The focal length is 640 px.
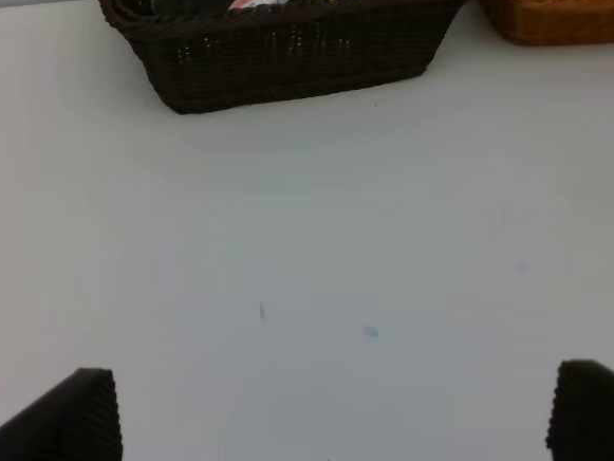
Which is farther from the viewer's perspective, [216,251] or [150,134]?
[150,134]

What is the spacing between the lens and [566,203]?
1.639 ft

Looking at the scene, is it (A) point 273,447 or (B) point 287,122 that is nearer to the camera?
(A) point 273,447

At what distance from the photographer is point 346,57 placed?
0.525 m

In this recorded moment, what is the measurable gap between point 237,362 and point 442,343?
5.26 inches

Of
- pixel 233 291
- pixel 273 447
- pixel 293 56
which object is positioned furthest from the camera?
pixel 293 56

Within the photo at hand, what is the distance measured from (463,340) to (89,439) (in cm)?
35.3

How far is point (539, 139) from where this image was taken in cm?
54.1

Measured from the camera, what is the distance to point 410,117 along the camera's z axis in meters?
0.549

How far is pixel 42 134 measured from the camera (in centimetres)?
51.0

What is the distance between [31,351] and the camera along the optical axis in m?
0.401

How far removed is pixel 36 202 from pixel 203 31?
0.172 m

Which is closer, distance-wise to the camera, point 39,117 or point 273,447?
point 273,447

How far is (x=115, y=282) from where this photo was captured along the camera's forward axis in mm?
434

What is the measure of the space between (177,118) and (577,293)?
1.101ft

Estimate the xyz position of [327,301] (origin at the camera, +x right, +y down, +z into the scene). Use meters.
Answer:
(0.014, 0.048, 0.434)

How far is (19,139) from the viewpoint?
506mm

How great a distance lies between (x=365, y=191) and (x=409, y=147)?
0.064 metres

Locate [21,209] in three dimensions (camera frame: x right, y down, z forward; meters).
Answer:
(-0.204, -0.015, 0.465)

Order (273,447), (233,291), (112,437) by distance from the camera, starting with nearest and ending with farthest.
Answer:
1. (112,437)
2. (273,447)
3. (233,291)

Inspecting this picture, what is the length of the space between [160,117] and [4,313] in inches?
7.81

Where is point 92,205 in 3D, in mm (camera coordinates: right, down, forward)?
(-156, -18, 472)

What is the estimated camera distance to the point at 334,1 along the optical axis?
46.9 centimetres
